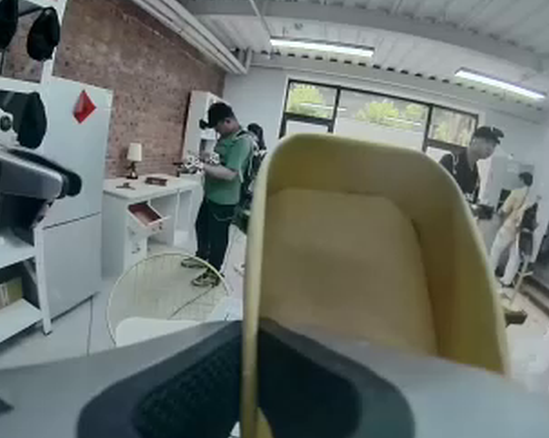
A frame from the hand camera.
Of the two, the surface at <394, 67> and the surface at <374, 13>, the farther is the surface at <394, 67>.
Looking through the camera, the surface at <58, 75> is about 157 centimeters away.
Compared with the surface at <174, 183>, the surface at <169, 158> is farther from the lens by 63 centimeters.
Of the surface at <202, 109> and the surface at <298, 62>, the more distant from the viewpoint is the surface at <298, 62>.
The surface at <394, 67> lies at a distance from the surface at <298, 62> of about 158 centimeters.
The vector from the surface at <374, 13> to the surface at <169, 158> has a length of 306 centimeters.
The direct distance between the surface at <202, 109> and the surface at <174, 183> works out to 131 centimeters.
